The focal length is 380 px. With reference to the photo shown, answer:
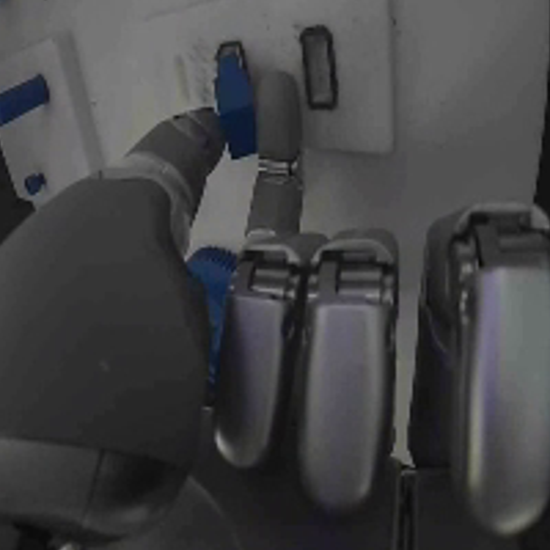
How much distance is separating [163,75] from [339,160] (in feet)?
0.282

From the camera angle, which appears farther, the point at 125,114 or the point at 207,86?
the point at 125,114

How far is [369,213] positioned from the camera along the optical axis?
15.3cm

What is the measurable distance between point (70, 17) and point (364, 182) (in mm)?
183

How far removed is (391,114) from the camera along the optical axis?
0.399 feet

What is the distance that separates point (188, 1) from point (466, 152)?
12.3 cm

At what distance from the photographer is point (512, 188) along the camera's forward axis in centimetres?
12.0

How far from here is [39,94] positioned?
190 millimetres

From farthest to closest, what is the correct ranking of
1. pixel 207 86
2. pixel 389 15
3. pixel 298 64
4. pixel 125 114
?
pixel 125 114
pixel 207 86
pixel 298 64
pixel 389 15

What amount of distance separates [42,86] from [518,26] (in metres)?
0.247

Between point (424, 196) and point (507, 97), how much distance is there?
1.69 inches

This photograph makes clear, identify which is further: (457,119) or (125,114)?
(125,114)

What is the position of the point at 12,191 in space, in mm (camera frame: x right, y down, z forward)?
(-292, -68, 343)

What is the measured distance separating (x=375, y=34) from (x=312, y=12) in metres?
0.023

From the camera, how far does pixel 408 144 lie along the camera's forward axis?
0.430 feet

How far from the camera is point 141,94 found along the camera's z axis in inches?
6.84

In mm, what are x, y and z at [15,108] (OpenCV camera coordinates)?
(-154, -77, 176)

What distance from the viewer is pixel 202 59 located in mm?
142

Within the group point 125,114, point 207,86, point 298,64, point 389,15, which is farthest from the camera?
point 125,114

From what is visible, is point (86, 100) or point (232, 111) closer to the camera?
point (232, 111)

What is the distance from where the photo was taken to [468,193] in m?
0.129

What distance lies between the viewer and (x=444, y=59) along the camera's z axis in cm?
11.0

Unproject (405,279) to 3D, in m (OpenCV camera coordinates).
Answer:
(0.057, 0.003, 0.159)
